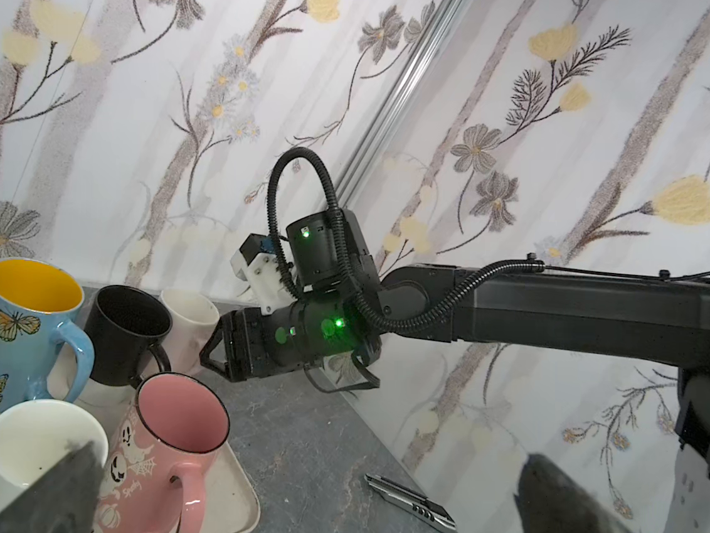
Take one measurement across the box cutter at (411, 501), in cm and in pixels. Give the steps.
Actual size ≈ 15.5 cm
Edge pixels: (365, 475), (456, 527)
Size in pixels = √((456 − 365)² + (527 − 475)²) = 105 px
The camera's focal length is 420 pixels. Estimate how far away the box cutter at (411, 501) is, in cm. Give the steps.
Depth = focal length × actual size ÷ size in pixels = 420 × 15.5 ÷ 105 = 62.0 cm
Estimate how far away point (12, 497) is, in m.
0.263
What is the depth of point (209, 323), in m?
0.542
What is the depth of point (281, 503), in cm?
49.7
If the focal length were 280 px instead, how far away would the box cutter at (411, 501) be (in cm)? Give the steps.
Depth = focal length × actual size ÷ size in pixels = 280 × 15.5 ÷ 105 = 41.3 cm
